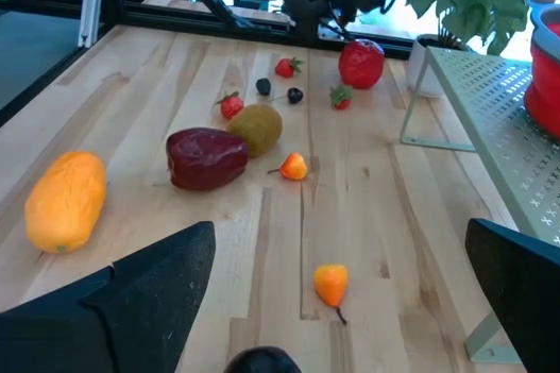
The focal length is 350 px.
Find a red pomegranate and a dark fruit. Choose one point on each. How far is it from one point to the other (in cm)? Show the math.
Red pomegranate: at (362, 57), depth ≈ 57.1 cm
Dark fruit: at (295, 95), depth ≈ 53.0 cm
Offset across the image ≈ 12.9 cm
Depth offset = 57.1 − 53.0 = 4.1 cm
Total distance = √(offset across the image² + depth offset²) = √(12.9² + 4.1²) = 13.5 cm
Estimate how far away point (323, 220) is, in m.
0.38
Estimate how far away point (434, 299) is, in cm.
32.4
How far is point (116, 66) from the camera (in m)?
0.55
